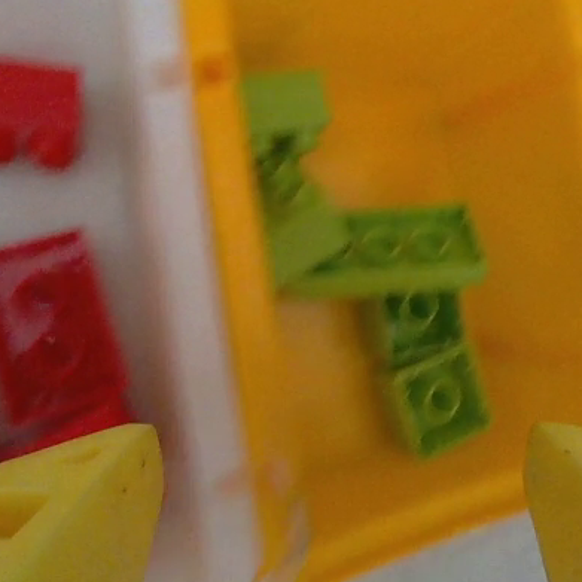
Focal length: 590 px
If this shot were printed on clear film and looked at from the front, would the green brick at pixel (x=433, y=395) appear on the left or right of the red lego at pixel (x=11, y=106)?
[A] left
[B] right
B
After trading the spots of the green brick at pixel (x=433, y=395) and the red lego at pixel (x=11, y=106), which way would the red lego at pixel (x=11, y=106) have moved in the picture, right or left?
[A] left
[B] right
B
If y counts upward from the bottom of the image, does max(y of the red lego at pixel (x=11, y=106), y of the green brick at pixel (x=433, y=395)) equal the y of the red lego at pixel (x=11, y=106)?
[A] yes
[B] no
A
